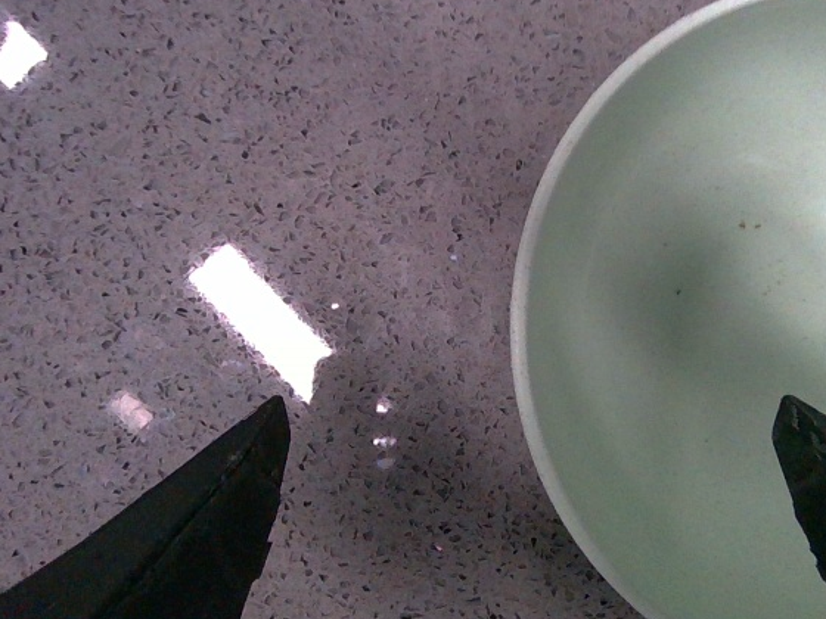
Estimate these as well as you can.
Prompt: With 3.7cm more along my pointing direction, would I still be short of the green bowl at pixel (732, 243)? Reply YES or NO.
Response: YES

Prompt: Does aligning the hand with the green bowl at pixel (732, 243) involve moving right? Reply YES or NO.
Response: YES

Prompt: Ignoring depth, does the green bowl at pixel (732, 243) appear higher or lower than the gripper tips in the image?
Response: higher

